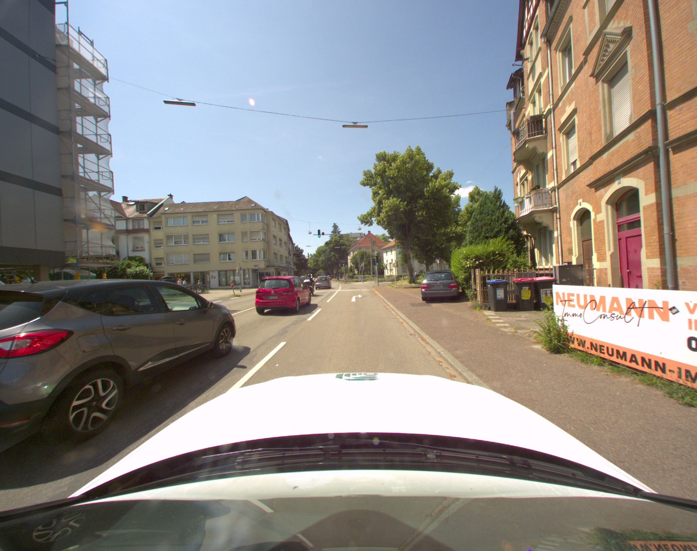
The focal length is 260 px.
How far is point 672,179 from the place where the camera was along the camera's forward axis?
5.75 m

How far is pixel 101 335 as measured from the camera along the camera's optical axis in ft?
8.99

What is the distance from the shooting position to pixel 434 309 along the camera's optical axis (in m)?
10.2

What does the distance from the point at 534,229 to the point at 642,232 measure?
8.19 m

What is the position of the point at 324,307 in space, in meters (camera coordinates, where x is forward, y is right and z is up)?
(12.91, -1.42, -1.62)

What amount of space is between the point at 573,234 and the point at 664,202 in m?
4.59

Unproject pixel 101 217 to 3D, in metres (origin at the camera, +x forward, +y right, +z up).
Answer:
(13.71, -13.22, 2.91)

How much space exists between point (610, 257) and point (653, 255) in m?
1.81

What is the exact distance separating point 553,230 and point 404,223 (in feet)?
42.3

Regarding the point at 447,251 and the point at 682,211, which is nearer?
the point at 682,211

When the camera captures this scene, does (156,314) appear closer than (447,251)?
Yes

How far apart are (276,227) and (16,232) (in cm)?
3745

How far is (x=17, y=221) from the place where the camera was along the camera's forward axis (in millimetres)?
10193

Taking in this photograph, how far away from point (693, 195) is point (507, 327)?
4.48 meters

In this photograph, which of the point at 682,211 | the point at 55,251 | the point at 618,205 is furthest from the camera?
the point at 55,251

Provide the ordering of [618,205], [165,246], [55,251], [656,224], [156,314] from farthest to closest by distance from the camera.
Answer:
1. [165,246]
2. [55,251]
3. [618,205]
4. [656,224]
5. [156,314]

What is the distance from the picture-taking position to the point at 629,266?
737 centimetres

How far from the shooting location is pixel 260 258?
40874mm

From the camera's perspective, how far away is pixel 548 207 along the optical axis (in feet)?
38.4

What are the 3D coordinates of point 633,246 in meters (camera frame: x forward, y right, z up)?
(7.12, 7.66, 0.75)

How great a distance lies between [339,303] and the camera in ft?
47.3

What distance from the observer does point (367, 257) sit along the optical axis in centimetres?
7433

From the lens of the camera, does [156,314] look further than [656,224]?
No
